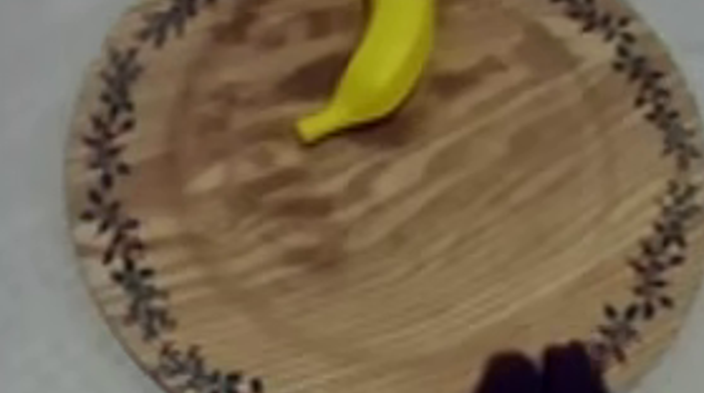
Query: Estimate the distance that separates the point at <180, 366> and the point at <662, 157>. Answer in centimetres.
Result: around 24.8 centimetres
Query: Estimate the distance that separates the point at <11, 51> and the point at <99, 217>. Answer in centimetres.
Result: around 11.4 centimetres
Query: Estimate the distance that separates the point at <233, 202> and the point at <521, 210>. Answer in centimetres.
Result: around 13.3 centimetres
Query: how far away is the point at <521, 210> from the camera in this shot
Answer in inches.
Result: around 17.8 inches
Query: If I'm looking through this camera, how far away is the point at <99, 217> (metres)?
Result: around 0.435 metres
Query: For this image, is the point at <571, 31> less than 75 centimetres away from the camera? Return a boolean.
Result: true
